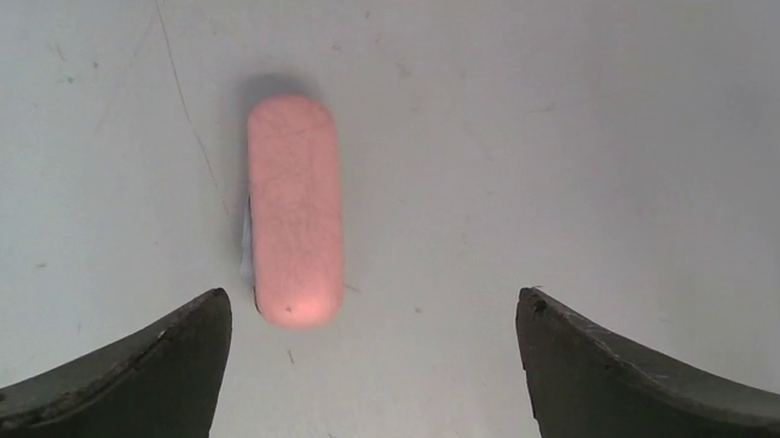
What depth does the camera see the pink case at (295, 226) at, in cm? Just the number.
35.0

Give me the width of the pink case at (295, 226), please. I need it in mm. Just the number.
65

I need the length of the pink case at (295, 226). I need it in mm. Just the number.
161

